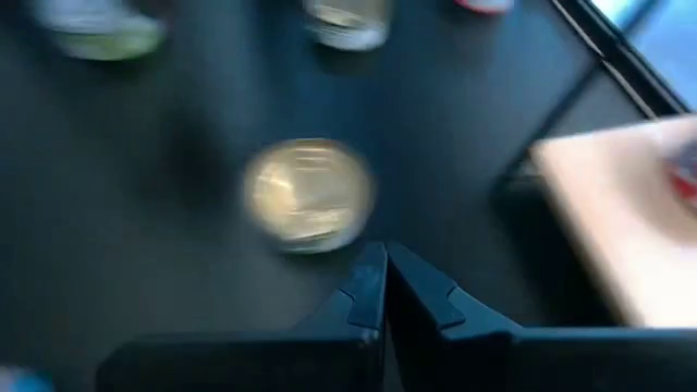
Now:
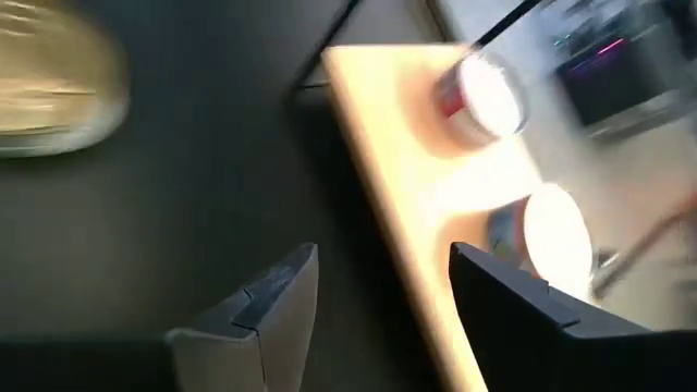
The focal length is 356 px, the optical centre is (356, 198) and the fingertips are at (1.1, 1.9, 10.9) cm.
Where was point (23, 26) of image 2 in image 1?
[312, 164]
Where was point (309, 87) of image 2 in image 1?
[516, 179]
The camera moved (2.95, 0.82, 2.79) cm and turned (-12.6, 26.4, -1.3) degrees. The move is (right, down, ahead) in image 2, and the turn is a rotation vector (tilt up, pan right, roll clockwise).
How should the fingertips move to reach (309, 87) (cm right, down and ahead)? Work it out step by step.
Same point in image 1: (516, 179)
Lens distortion: small
Corrected for the turn = (516, 179) rotated by (12.6, -26.4, 1.3) degrees = (345, 104)
Parallax in x = 345 − 309 = 36 px
Pixels from centre = 345 − 356 = -11 px
Depth = (focal length × move right − pixels from centre × move ahead) ÷ parallax = (356 × 2.95 − (-11) × 2.79) ÷ 36 = (1050.2 − (-30.69)) ÷ 36 = 1080.89 ÷ 36 = 30.0 cm
Right of the camera = (x − centre x) × depth ÷ focal length = (309 − 356) × 30.0 ÷ 356 = -4.0 cm
Down from the camera = (y − centre y) × depth ÷ focal length = (87 − 198) × 30.0 ÷ 356 = -9.4 cm
Offset = (right, down, depth) − fingertips = (-4.0, -9.4, 30.0) − (1.1, 1.9, 10.9) = (-5.1, -11.3, 19.1) cm
Is that point where the fingertips would close? no
